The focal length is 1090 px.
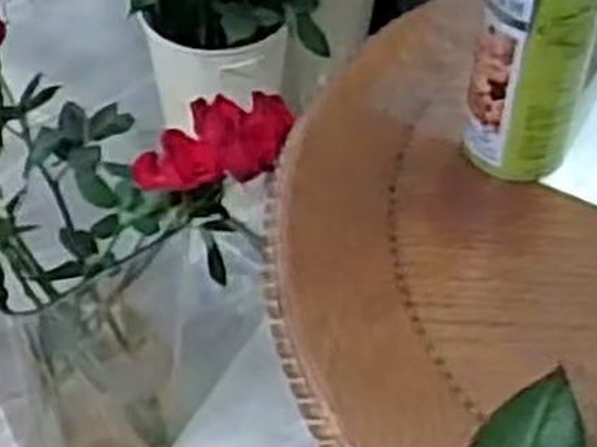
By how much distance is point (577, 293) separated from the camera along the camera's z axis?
0.637 m

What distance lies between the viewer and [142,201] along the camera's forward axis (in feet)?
3.045

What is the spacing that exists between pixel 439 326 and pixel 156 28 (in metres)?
0.770

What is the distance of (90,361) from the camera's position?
1129 millimetres

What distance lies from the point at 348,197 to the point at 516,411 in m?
0.431

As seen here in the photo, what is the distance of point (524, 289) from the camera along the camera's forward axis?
25.32 inches

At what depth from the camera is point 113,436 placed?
1160 millimetres

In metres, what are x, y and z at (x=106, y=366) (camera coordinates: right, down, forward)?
(-0.199, 0.147, 1.130)

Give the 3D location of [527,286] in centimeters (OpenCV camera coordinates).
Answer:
(13.3, 3.6, 64.5)

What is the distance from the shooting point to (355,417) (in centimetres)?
56.7

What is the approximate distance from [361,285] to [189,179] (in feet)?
0.861

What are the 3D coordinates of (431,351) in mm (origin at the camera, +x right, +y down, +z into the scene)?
(71, 68, 594)

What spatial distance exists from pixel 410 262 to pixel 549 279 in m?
0.084

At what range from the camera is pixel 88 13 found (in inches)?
66.62

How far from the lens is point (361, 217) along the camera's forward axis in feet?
2.172

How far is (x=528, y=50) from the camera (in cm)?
60.4
